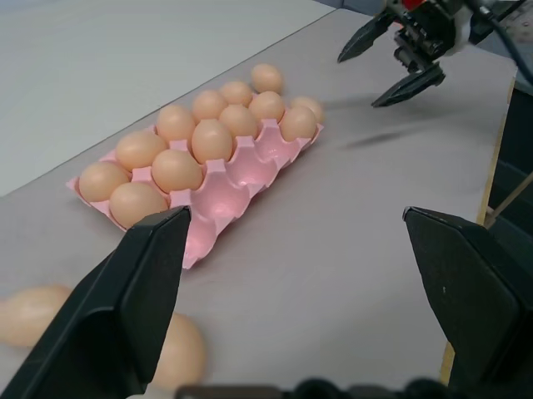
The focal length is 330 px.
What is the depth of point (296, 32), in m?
0.58
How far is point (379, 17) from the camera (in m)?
0.35
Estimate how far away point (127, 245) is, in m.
0.07
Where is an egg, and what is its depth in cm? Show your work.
Position in the image: (136, 199)
Endpoints: (111, 213), (156, 191)
Size in the image = sqrt((156 - 111)^2 + (213 - 191)^2) = 50 px
Real size ≈ 3.6 cm
Distance = focal length * real size / size in the image = 330 * 3.6 / 50 = 23.8 cm
